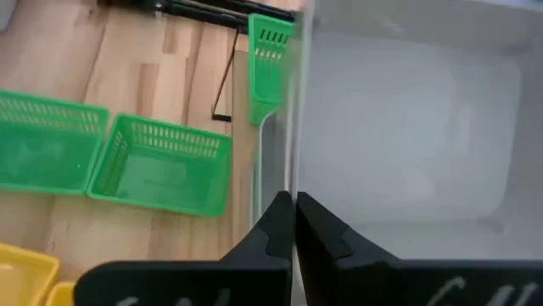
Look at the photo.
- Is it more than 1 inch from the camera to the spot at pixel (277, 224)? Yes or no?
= yes
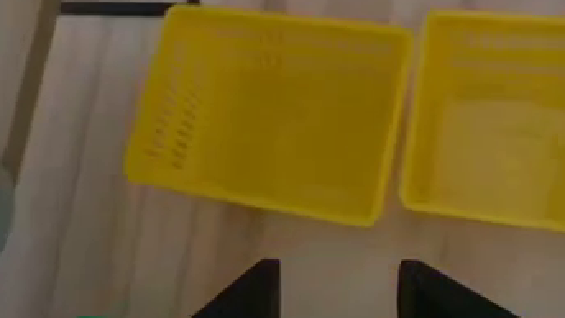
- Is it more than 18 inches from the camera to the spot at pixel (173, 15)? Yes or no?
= no
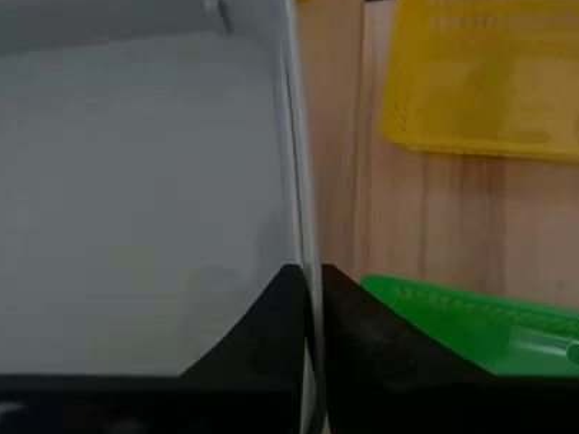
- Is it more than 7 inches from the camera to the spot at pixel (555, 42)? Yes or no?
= yes
